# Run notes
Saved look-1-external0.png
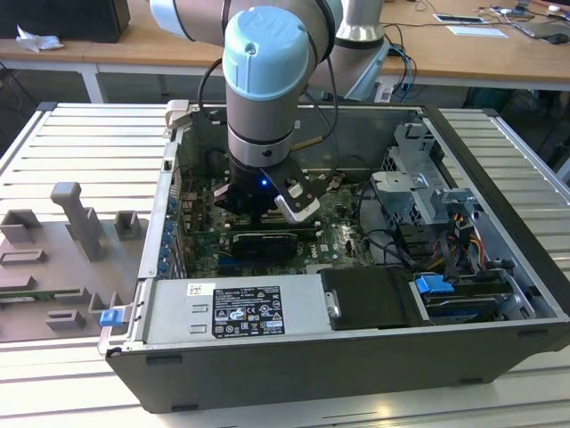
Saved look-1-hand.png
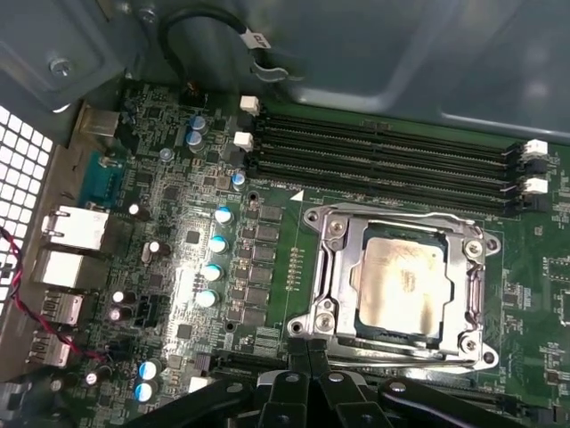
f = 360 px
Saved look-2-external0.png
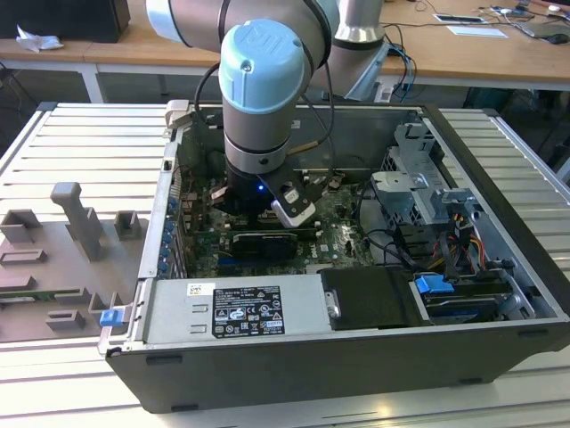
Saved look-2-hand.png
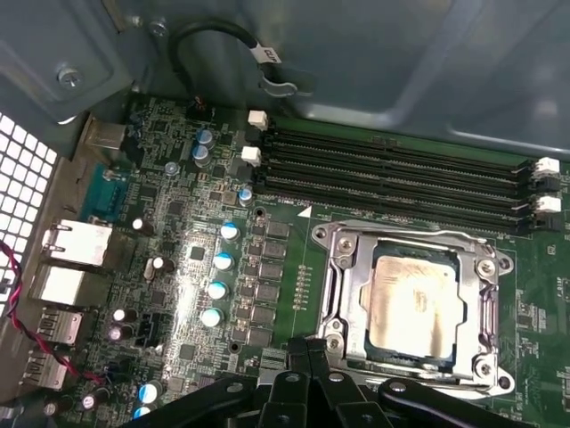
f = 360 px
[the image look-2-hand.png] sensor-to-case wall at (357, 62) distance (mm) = 154
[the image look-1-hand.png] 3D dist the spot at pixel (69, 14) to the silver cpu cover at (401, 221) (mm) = 161
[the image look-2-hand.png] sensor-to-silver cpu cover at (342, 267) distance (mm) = 172
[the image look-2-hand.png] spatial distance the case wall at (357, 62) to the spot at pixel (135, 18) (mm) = 92
